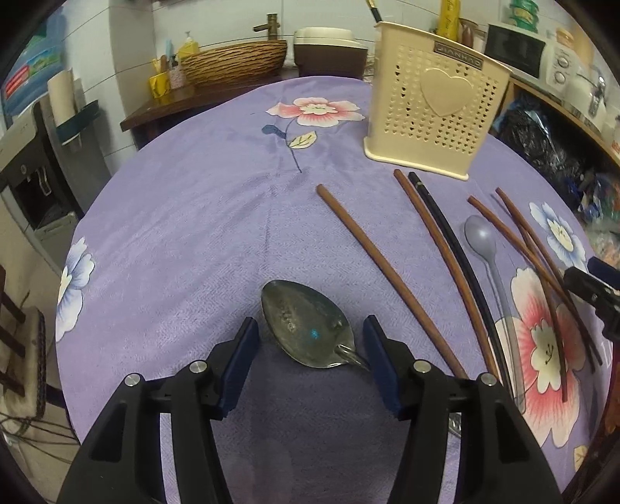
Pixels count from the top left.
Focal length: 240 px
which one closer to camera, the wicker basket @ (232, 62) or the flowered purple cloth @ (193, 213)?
the flowered purple cloth

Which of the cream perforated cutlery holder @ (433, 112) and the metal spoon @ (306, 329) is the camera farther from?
the cream perforated cutlery holder

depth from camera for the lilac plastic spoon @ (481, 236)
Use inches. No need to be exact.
6 in

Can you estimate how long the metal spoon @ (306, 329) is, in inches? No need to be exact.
2 in

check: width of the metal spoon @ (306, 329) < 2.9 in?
yes

